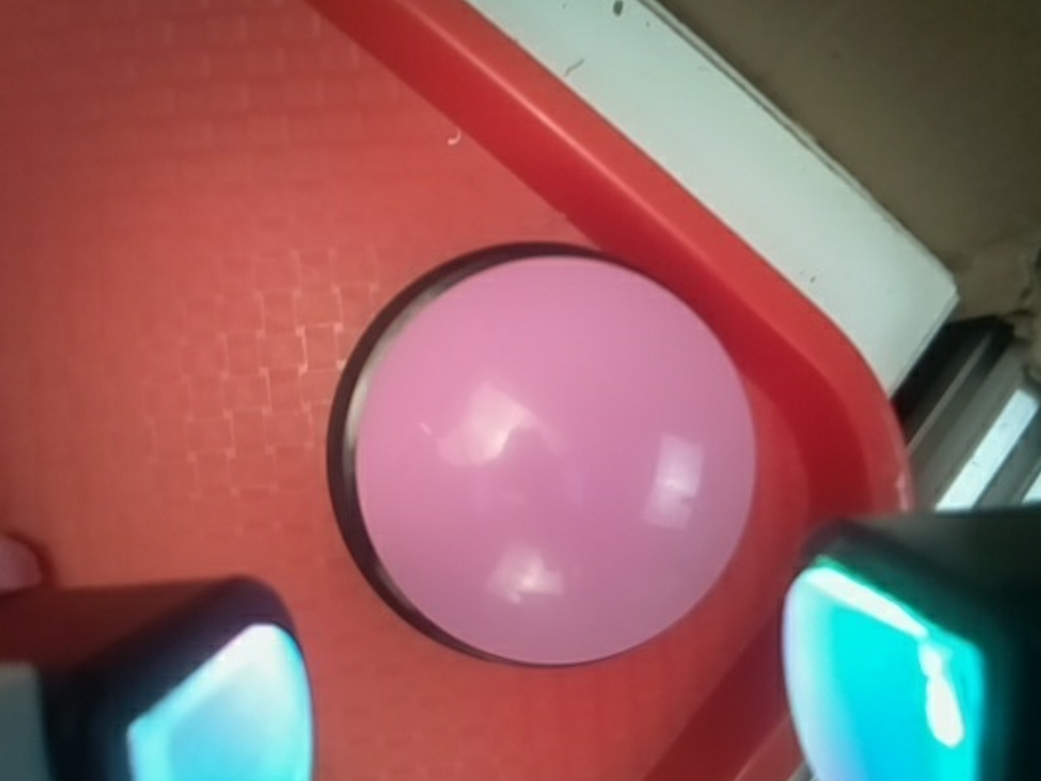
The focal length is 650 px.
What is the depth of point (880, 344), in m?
0.17
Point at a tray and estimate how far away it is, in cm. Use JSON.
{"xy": [176, 180], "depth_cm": 13.8}
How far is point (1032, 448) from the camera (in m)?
0.15
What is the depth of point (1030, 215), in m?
0.14
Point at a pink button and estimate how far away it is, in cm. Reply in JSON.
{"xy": [555, 480], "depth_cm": 11.0}
